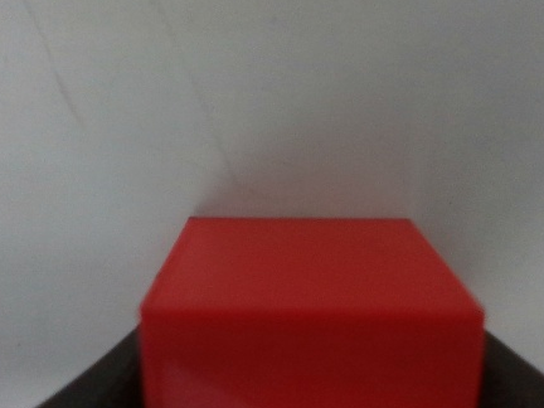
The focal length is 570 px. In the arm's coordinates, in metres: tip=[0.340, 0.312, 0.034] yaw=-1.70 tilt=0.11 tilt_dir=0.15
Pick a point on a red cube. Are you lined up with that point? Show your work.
Red cube: at (310, 321)
Spot straight below the gripper: (303, 327)
Offset right in the picture: about 0.000 m
Offset up in the picture: about 0.022 m
Picture right, in the arm's axes = (cos(yaw), sin(yaw)) = (cos(-1.70), sin(-1.70)) = (-0.129, -0.992)
Picture up, in the arm's axes = (-sin(yaw), cos(yaw)) = (0.992, -0.129)
Move = offset right * picture right + offset up * picture up = 0.000 * (-0.129, -0.992) + 0.022 * (0.992, -0.129) = (0.022, -0.003) m
Target = tip + move = (0.340, 0.312) + (0.022, -0.003) = (0.362, 0.309) m
Distance to move = sqrt(0.022^2 + (-0.003)^2) = 0.022 m
Lined up (within 0.02 m)? 0.022 >= 0.02, so no
